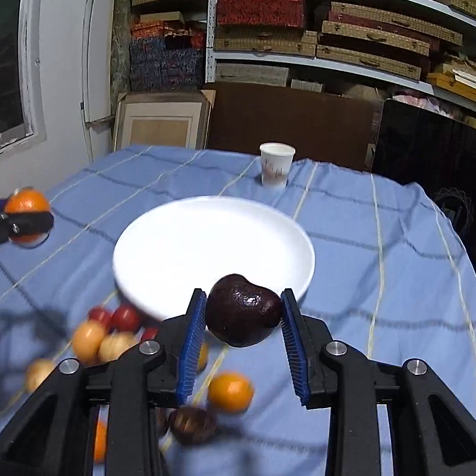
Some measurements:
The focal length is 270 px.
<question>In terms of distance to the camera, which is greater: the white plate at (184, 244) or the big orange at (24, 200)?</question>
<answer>The white plate</answer>
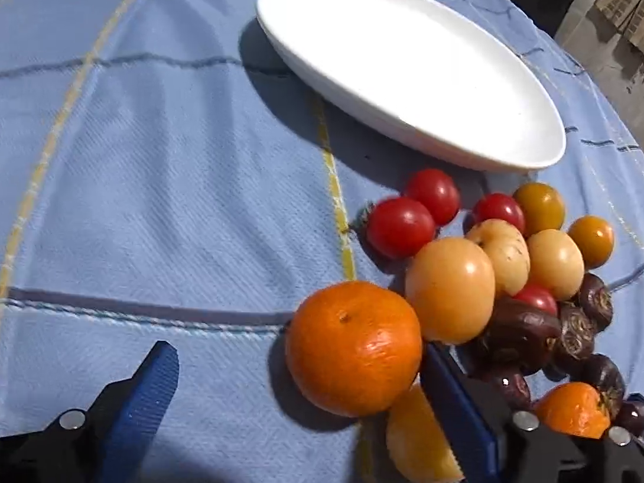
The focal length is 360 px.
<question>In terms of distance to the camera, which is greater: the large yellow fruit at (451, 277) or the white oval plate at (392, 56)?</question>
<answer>The white oval plate</answer>
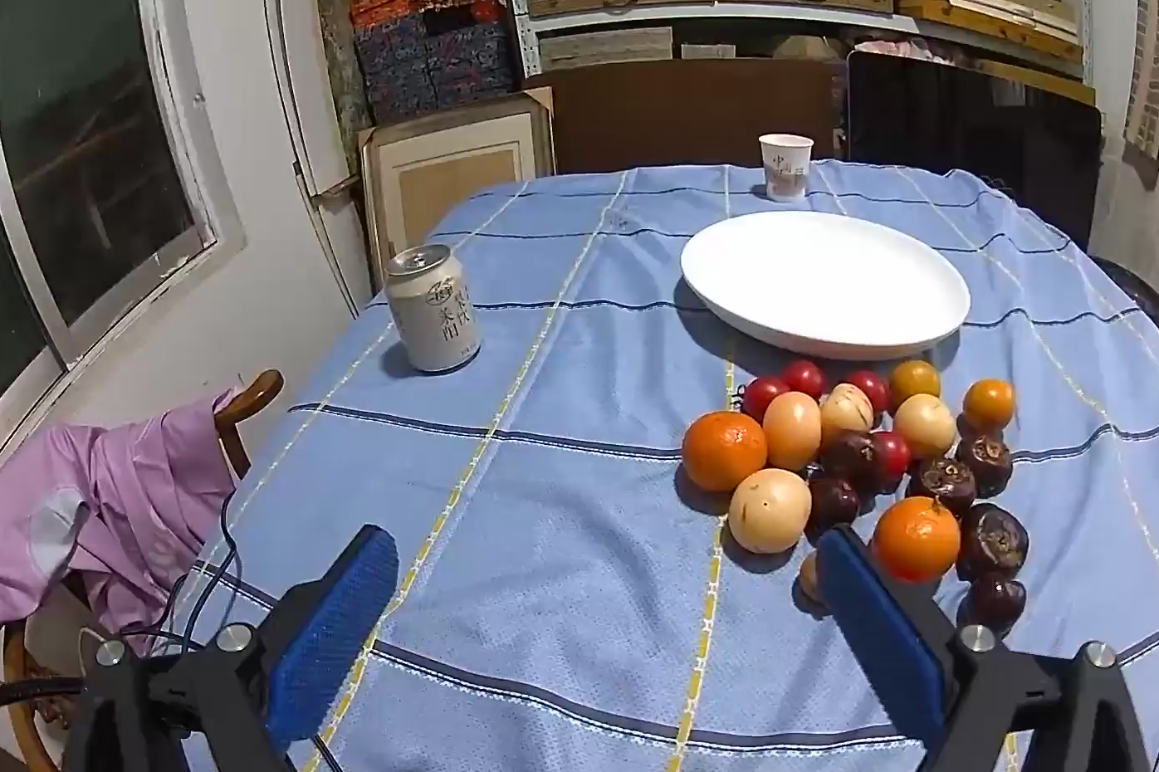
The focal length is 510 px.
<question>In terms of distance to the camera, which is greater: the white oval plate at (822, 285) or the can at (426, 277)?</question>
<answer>The white oval plate</answer>
